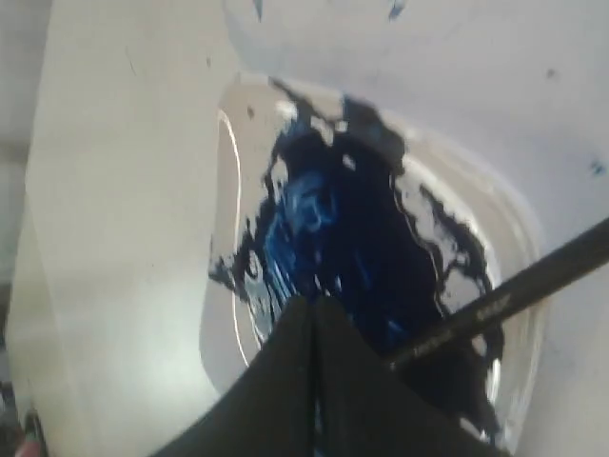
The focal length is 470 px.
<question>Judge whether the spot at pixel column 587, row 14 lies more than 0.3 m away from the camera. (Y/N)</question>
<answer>N</answer>
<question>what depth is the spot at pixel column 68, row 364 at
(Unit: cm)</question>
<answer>The camera is 97.0 cm from the spot at pixel column 68, row 364.</answer>
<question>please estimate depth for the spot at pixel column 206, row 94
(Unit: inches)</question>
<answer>15.2 in.</answer>
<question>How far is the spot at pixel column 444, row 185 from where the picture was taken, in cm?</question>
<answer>It's 21.0 cm away.</answer>
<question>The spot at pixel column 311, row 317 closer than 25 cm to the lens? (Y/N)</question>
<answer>Y</answer>
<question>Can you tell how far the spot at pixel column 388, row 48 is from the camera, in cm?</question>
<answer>I'd estimate 23.4 cm.</answer>
